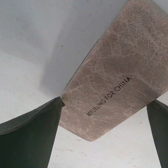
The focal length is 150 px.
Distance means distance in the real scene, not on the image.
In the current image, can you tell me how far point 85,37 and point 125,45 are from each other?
5.4 cm

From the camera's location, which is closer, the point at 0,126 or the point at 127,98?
the point at 0,126

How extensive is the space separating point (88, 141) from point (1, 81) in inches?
6.36

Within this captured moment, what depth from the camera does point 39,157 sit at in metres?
0.10

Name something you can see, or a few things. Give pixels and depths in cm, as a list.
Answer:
- closed case (132, 66): 10.4 cm

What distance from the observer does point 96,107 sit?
141mm

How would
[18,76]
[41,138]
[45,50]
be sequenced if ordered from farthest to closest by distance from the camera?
[18,76], [45,50], [41,138]

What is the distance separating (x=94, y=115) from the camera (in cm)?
15.1

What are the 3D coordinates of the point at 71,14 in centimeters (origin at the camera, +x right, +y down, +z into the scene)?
(-1.1, -6.0, 13.2)

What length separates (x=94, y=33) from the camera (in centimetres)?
13.6

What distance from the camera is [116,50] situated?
101 mm

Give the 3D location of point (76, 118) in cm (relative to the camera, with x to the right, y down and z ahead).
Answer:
(-0.7, 3.6, 16.1)

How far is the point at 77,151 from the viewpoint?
0.962 ft

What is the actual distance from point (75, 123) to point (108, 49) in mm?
96

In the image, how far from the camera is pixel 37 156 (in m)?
0.10

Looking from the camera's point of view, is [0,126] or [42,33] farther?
[42,33]

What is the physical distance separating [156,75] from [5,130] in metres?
0.10

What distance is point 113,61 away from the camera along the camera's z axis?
107 millimetres
